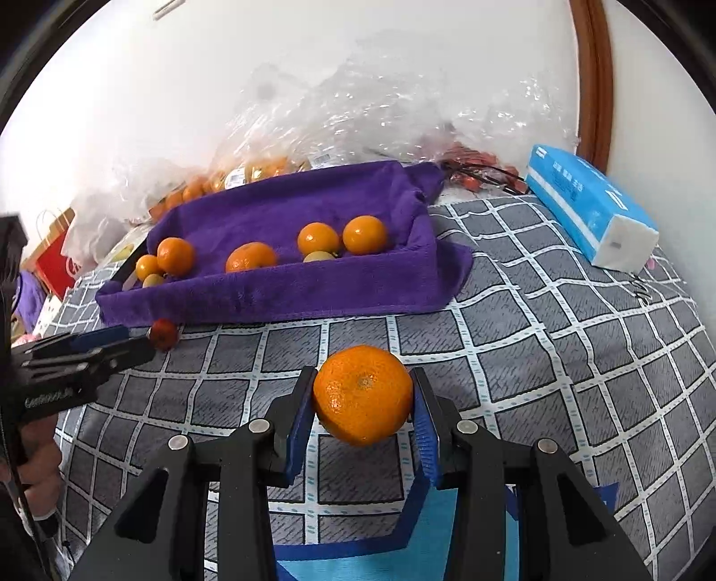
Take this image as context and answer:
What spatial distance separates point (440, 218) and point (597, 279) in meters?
0.157

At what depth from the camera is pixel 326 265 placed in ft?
0.537

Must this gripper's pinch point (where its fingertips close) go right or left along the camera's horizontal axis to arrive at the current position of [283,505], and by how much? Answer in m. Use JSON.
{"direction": "left", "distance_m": 0.036}

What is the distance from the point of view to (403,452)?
112 mm

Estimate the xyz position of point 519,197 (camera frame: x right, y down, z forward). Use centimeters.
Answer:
(17.6, -12.1, 25.9)

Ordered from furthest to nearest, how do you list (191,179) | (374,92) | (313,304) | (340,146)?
1. (191,179)
2. (340,146)
3. (374,92)
4. (313,304)

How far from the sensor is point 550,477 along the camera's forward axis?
5.0cm

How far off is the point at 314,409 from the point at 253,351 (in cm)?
8.6

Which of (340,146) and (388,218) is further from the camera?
(340,146)

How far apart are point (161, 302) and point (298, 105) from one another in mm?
361

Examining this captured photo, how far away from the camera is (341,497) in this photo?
0.098 metres

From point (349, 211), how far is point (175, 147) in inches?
18.98

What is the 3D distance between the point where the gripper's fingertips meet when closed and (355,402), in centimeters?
3.6

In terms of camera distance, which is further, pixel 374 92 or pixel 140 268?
pixel 374 92

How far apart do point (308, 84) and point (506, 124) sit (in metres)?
0.307

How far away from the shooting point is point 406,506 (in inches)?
3.63

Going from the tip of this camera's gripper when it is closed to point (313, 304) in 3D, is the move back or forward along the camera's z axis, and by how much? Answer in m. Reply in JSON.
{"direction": "forward", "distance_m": 0.046}

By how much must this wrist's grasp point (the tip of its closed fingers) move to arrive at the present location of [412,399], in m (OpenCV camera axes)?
(0.018, 0.000, -0.027)

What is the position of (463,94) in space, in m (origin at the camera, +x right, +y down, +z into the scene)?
(0.170, -0.354, 0.342)

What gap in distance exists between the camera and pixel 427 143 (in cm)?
30.2

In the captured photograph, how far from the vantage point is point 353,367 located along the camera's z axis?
101 millimetres

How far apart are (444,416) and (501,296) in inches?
4.28

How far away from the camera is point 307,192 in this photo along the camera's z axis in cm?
31.9

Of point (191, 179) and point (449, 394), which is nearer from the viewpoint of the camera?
point (449, 394)

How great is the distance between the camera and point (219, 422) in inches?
5.16

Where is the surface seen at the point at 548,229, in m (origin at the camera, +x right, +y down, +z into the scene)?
(0.167, -0.068, 0.201)

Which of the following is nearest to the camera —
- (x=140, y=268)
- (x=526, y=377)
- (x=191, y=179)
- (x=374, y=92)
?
(x=526, y=377)
